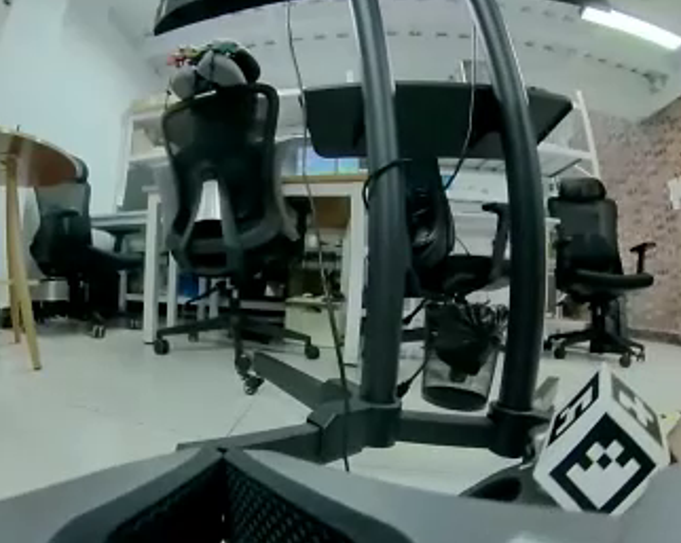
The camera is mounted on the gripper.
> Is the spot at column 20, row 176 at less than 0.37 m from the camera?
no
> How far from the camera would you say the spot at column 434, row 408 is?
I'd estimate 0.87 m.
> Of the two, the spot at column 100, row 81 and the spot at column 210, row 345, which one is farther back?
My answer is the spot at column 100, row 81.
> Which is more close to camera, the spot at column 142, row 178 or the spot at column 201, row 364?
The nearer one is the spot at column 201, row 364.
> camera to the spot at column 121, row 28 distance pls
2.11 m, roughly.
